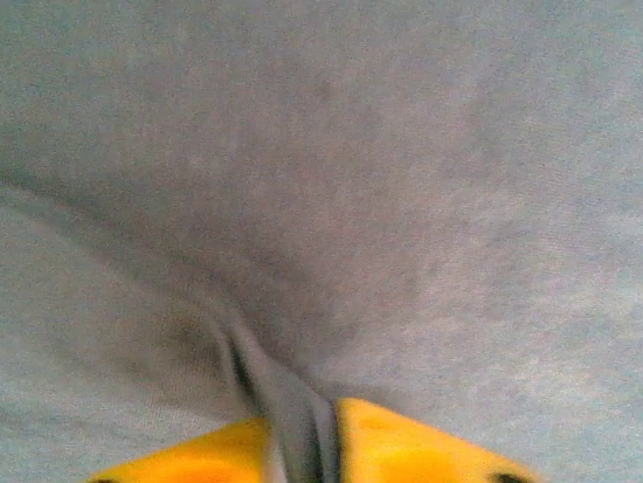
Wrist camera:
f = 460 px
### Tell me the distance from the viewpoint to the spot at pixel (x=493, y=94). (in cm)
The spot at pixel (x=493, y=94) sits about 9.0 cm away.

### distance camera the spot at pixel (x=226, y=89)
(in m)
Estimated at 0.080 m.

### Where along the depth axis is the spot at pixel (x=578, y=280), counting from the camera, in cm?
It's roughly 11.2 cm from the lens.

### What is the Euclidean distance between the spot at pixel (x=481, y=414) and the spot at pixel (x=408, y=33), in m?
~0.097 m

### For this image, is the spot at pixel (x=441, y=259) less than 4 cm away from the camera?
nope

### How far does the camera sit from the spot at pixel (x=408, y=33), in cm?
That's 8.3 cm.

